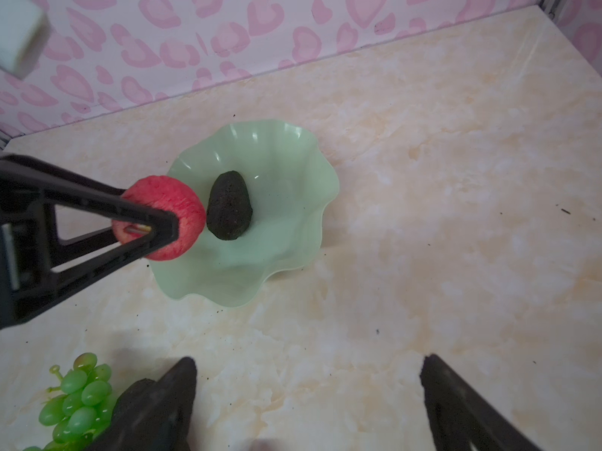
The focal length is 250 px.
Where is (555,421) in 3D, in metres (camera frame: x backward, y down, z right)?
(-0.188, 0.140, 0.195)

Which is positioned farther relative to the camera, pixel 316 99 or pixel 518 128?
pixel 316 99

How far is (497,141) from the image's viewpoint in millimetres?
305

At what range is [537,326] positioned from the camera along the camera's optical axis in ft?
0.710

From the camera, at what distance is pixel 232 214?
29.5 cm

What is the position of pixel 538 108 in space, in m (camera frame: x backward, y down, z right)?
(-0.311, -0.138, 0.300)

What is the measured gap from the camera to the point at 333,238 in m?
0.299

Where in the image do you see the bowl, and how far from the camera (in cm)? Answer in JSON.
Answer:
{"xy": [291, 183], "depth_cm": 33.4}

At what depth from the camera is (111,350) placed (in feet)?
1.007

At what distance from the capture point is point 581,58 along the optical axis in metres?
0.329

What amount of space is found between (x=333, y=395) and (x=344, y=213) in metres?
0.180

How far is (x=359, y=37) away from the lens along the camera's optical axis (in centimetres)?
46.9

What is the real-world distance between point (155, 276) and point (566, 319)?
0.379m

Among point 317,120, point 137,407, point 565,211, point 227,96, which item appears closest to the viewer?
point 137,407

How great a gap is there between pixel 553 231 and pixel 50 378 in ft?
1.900

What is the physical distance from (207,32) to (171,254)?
1.513 feet

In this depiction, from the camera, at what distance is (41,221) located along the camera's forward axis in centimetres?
11.4

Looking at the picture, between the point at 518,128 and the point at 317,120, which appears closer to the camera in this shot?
the point at 518,128
